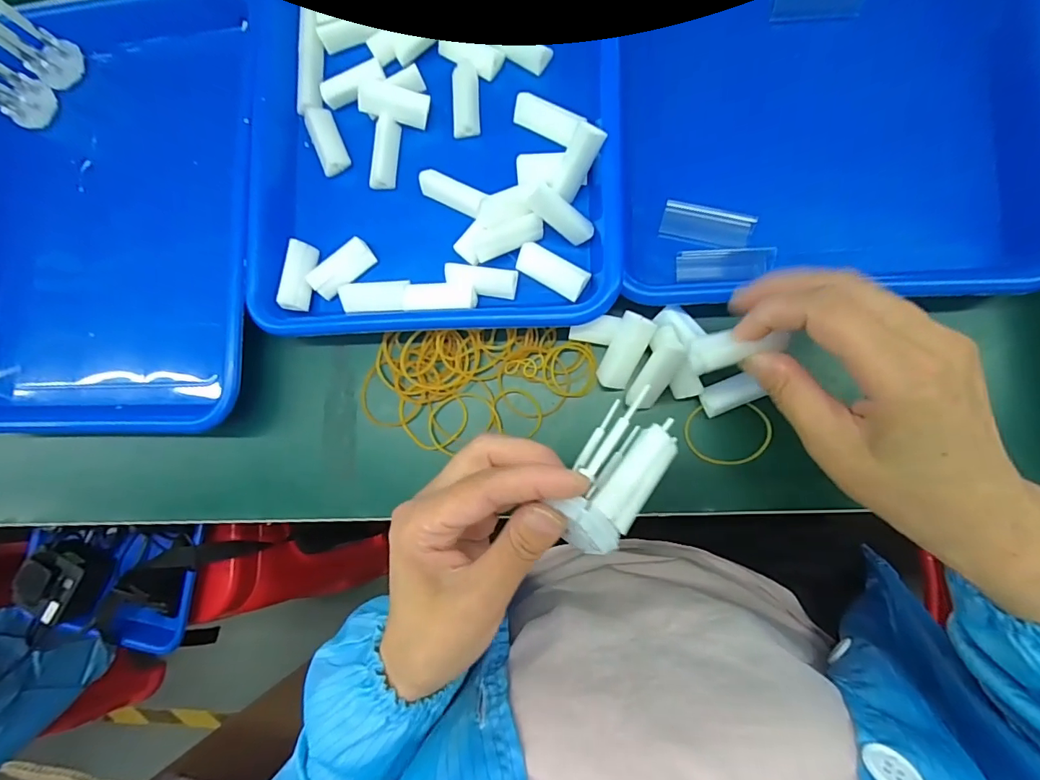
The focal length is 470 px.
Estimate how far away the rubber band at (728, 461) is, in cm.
28.7
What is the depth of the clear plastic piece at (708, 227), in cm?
29.7
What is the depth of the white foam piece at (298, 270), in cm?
32.2
